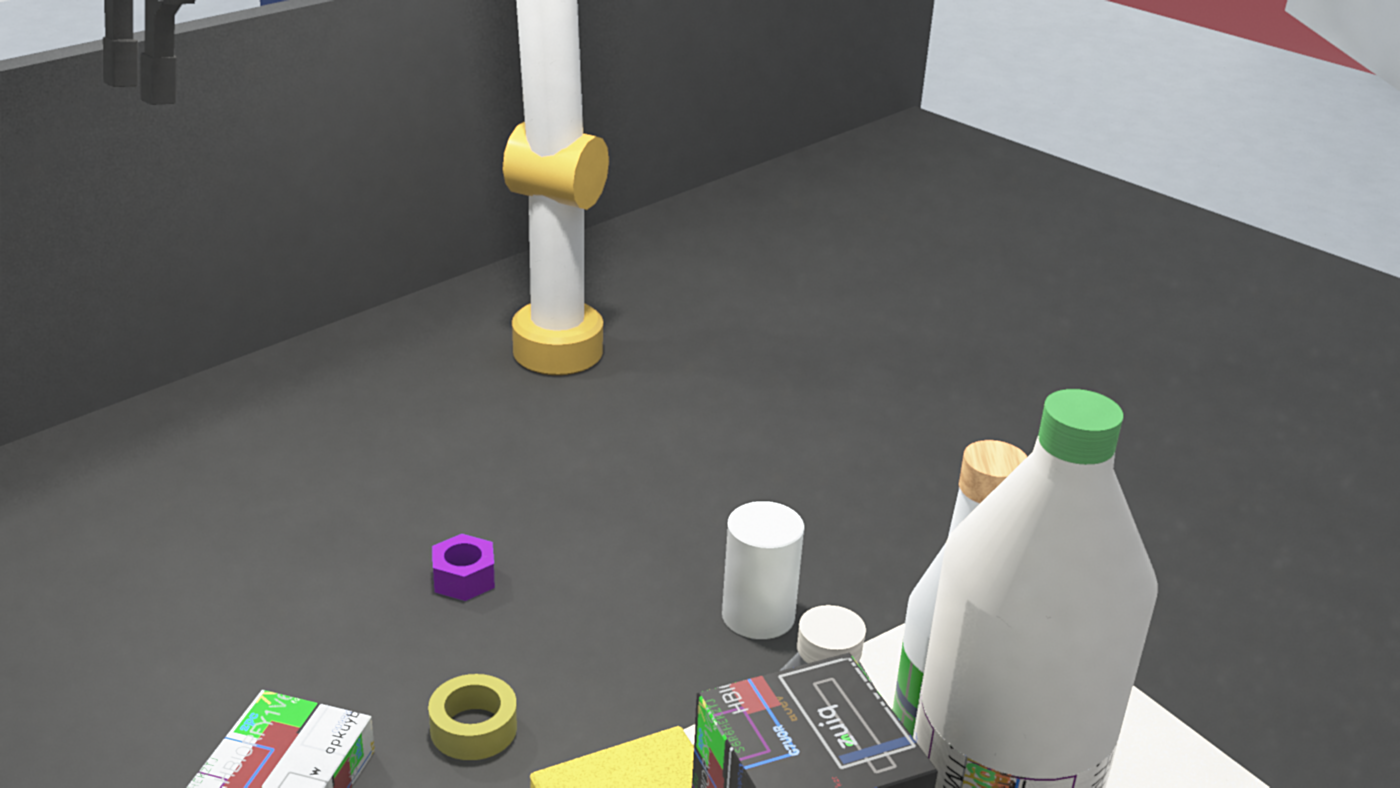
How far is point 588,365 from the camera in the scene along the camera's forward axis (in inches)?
46.51

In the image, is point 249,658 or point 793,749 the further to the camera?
point 249,658

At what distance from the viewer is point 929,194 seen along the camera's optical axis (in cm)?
151.5

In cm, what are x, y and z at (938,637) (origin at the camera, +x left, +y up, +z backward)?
(-10.2, -10.4, -62.6)

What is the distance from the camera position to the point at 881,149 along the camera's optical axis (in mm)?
1613

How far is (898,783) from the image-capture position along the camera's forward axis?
557 mm

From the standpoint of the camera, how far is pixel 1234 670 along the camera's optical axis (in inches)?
35.95

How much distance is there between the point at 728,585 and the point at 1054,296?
0.56 m

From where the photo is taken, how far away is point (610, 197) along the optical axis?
1.42m

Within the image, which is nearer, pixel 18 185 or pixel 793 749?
pixel 793 749

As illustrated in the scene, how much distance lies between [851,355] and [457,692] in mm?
507

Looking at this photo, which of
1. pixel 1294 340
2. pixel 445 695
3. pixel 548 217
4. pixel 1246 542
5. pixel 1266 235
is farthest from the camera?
pixel 1266 235

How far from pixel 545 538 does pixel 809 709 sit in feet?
1.43

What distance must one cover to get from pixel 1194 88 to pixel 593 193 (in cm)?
387.1

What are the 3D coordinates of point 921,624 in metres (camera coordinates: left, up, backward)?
(-0.109, -0.113, -0.722)

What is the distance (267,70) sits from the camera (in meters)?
1.09

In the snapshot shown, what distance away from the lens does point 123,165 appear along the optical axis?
1041 millimetres
